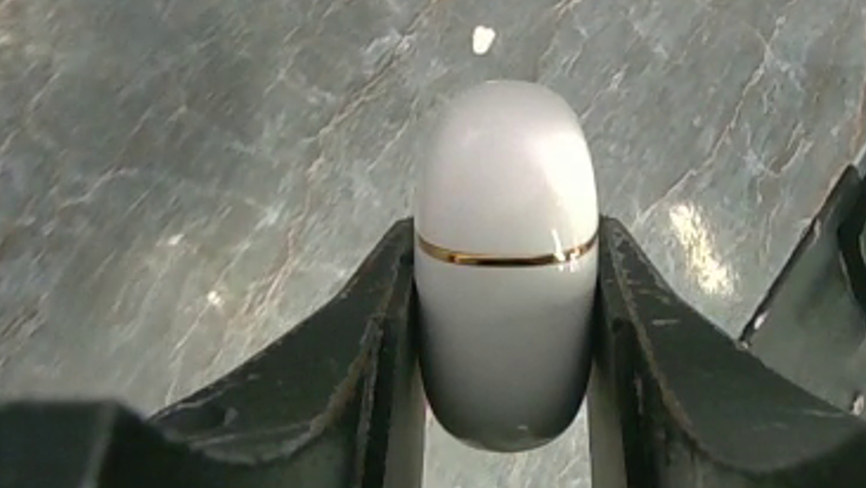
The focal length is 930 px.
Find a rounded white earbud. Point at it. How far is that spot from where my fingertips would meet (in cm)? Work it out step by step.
Where the fingertips would meet: at (512, 241), depth ≈ 14.9 cm
Rounded white earbud: at (505, 197), depth ≈ 10.6 cm
Forward = object depth - fingertip depth = 10.6 - 14.9 = -4.3 cm
Right of the fingertips ≈ 0.0 cm
Down from the fingertips ≈ -1.0 cm
Total distance = √(forward² + right² + down²) = √((-4.3)² + 0.0² + (-1.0)²) = 4.4 cm
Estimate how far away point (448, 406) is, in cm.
11.3
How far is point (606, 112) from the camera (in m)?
0.253
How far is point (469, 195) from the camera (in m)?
0.107
